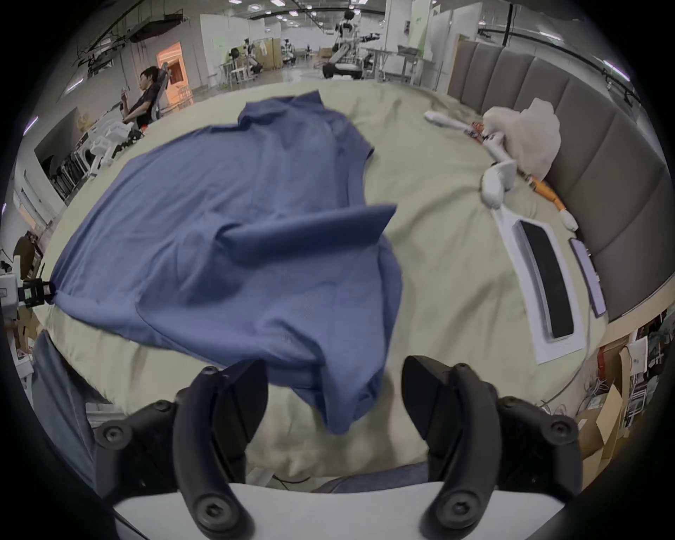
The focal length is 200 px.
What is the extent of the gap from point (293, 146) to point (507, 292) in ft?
1.107

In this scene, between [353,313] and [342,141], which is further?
[342,141]

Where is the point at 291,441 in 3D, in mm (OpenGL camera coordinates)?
(-31, -114, -99)

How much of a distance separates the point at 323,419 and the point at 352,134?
0.345 meters

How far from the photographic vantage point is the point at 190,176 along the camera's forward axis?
0.769 feet

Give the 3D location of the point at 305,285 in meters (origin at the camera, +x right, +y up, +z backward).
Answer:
(-0.022, -0.010, -0.136)

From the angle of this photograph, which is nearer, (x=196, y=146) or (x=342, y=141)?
(x=342, y=141)

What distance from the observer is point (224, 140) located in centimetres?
29.2

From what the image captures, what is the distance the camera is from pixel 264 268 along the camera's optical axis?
0.140 m

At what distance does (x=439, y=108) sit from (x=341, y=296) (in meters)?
0.660

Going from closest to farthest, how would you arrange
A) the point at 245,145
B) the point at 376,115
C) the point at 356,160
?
the point at 356,160 < the point at 245,145 < the point at 376,115

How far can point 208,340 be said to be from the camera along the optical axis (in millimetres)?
116

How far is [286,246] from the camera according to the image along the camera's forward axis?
0.139 metres

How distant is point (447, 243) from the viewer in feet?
0.592

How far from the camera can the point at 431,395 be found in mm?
73

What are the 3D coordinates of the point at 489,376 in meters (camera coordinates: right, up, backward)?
(0.124, -0.087, -0.117)

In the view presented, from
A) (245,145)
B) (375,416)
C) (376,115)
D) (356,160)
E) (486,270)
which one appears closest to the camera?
(375,416)

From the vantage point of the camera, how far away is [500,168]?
0.220 metres

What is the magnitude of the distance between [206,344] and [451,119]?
24.48 inches

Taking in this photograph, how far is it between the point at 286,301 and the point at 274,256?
3.5 cm

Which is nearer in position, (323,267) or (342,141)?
(323,267)

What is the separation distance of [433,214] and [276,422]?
0.785 ft

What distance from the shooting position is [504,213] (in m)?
0.210
